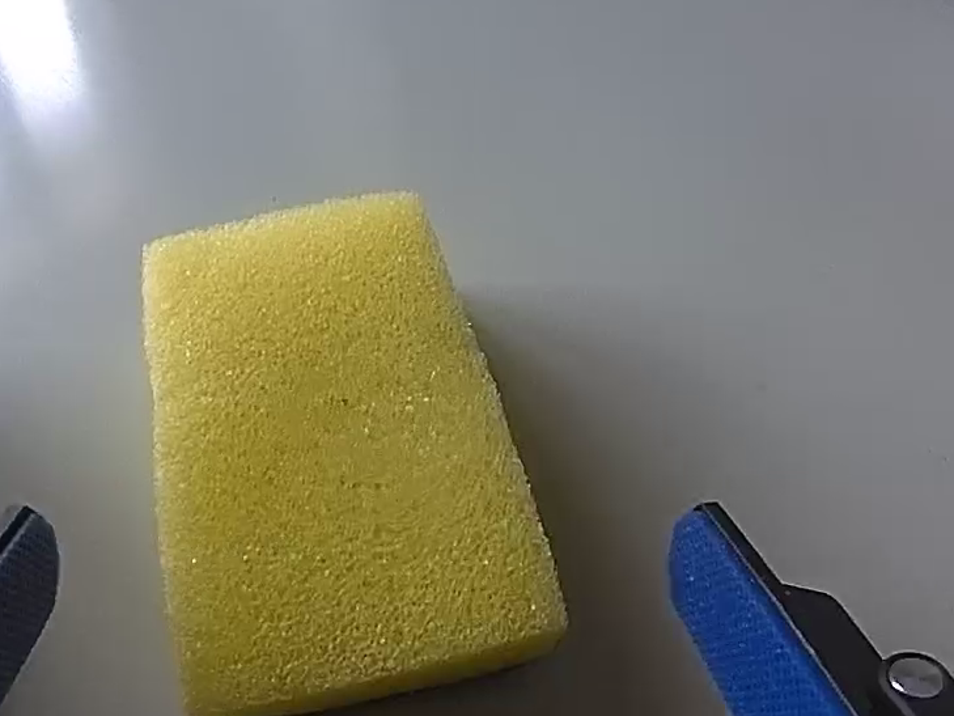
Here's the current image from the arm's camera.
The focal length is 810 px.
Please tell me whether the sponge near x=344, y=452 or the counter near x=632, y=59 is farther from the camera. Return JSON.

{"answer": "counter"}

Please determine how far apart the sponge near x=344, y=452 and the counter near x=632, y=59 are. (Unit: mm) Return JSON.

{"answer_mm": 172}

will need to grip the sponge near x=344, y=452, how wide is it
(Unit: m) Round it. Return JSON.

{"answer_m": 0.06}

